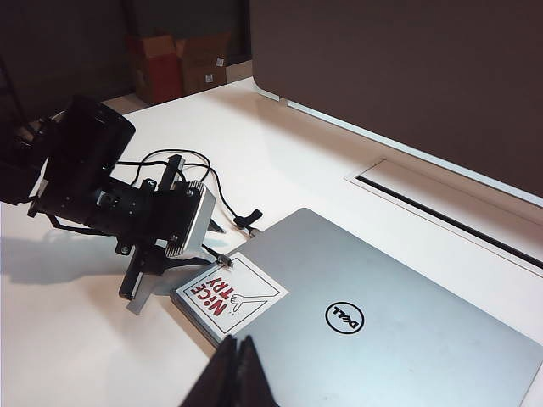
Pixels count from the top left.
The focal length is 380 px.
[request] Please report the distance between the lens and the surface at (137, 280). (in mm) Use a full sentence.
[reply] The distance from the camera to the surface at (137, 280) is 418 mm.
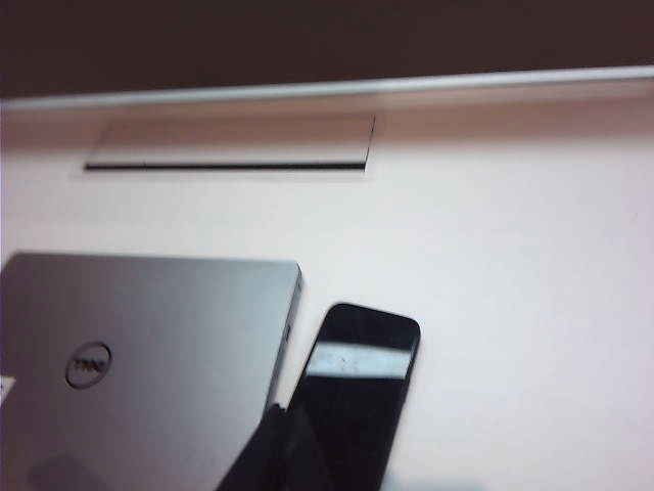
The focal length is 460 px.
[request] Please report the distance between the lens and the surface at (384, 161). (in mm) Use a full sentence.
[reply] The distance from the camera to the surface at (384, 161) is 512 mm.
